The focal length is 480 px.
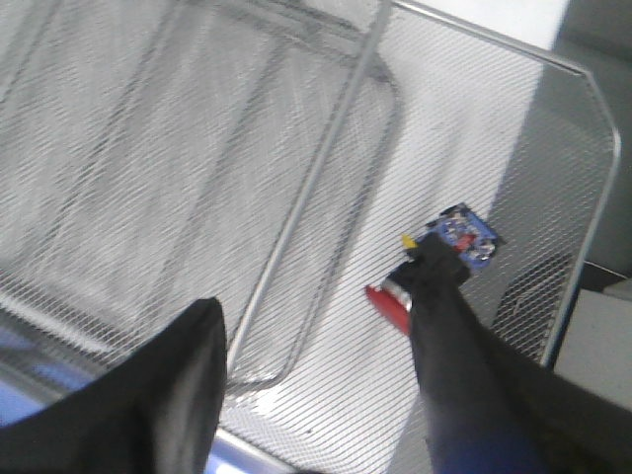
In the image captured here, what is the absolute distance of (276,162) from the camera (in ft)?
1.252

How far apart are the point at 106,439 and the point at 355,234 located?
1.046 ft

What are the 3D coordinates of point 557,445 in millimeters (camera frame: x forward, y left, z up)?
(63, -31, -30)

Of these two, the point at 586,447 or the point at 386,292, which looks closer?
the point at 586,447

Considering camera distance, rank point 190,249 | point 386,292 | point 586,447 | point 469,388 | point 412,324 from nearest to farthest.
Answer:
1. point 586,447
2. point 469,388
3. point 412,324
4. point 386,292
5. point 190,249

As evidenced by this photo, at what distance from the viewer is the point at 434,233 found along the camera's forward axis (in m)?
0.276

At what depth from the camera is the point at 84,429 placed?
6.5 centimetres

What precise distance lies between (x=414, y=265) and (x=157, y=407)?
21.1cm

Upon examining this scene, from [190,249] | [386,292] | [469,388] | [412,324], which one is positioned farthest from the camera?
[190,249]

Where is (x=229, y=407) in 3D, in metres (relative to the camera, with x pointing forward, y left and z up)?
(0.368, 0.066, -0.145)

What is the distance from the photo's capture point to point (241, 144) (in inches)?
15.13

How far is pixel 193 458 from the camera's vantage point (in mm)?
95

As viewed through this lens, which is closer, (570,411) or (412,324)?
(570,411)

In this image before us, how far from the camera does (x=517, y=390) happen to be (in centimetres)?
7.4

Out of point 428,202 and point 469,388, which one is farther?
point 428,202

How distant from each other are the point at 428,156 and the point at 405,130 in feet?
0.090

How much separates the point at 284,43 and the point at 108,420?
36.7 cm

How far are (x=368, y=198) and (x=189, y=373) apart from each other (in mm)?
302

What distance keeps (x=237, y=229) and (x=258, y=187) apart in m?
0.037

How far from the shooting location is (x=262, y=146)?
384mm

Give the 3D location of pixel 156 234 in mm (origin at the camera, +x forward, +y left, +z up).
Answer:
(376, 124, -15)

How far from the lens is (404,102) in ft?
1.284

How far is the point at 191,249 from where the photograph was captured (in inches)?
14.73
